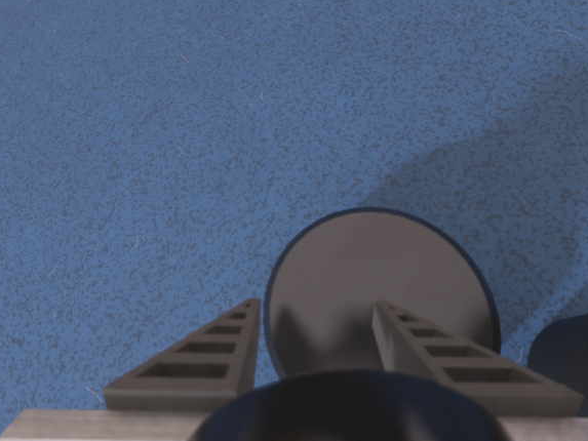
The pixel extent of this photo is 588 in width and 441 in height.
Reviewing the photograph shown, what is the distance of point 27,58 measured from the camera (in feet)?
0.905

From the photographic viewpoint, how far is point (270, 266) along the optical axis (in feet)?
0.515

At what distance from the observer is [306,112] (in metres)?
0.186

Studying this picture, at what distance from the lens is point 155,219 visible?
0.182 metres

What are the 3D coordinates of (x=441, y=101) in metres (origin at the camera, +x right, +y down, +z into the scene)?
(0.087, -0.070, 0.170)

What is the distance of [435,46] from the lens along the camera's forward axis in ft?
0.602

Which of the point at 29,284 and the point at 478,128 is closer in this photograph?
the point at 478,128

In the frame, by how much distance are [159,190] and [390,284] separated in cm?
15.4

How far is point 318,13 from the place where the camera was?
215 millimetres

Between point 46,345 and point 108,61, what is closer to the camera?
point 46,345

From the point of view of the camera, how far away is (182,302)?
160 mm

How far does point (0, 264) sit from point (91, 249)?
7.3 centimetres

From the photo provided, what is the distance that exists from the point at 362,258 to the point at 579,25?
19.7cm

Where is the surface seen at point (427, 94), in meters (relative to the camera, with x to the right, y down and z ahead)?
(0.080, -0.075, 0.173)

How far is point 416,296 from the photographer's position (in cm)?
10.6

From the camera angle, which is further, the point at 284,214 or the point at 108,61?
the point at 108,61

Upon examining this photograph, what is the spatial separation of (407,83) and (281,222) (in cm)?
11.7
